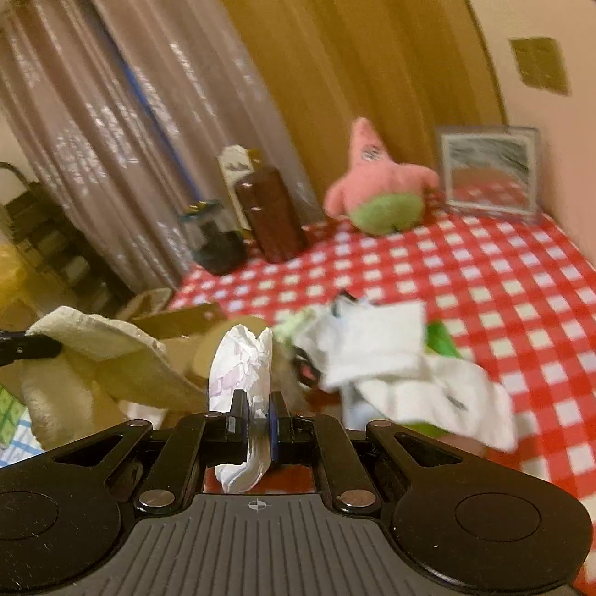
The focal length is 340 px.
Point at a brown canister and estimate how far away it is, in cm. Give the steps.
Position in the image: (263, 197)
Edge pixels: (253, 172), (290, 259)
Size in pixels = √((290 - 253)² + (259 - 172)²) = 95 px
Physical size ≈ 20.7 cm
Distance = focal length · physical size / size in pixels = 340 · 20.7 / 95 = 74.1 cm
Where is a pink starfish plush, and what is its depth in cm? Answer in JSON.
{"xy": [381, 193], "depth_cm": 59.3}
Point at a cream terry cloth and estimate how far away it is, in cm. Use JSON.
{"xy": [108, 363], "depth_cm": 26.6}
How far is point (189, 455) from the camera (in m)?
0.078
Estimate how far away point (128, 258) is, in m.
2.293
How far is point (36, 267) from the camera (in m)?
1.903
